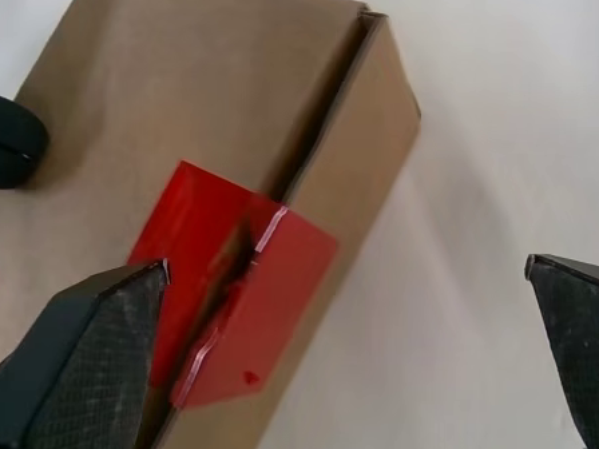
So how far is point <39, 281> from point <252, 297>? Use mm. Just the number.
60
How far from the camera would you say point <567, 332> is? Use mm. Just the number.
86
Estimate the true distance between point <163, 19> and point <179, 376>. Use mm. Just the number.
97
